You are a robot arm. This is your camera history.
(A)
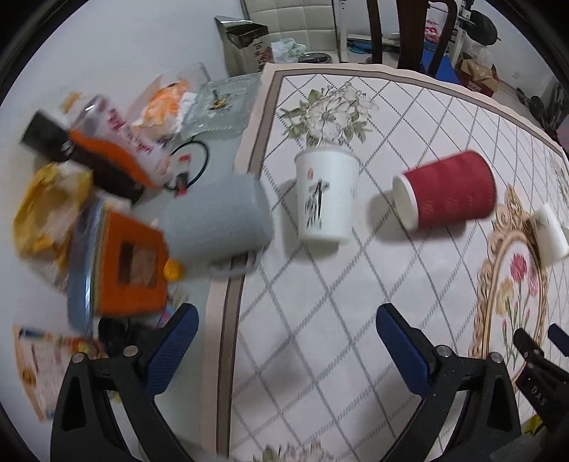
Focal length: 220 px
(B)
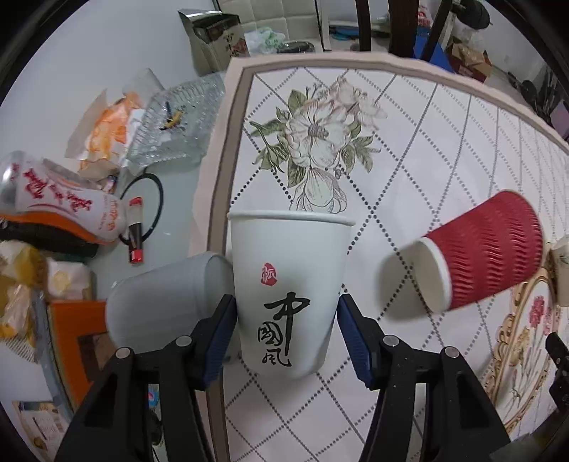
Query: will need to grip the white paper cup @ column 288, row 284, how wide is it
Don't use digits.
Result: five centimetres
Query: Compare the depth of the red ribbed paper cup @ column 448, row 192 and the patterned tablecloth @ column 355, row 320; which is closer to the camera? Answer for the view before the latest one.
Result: the red ribbed paper cup
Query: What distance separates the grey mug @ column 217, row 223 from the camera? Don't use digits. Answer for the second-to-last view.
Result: nineteen centimetres
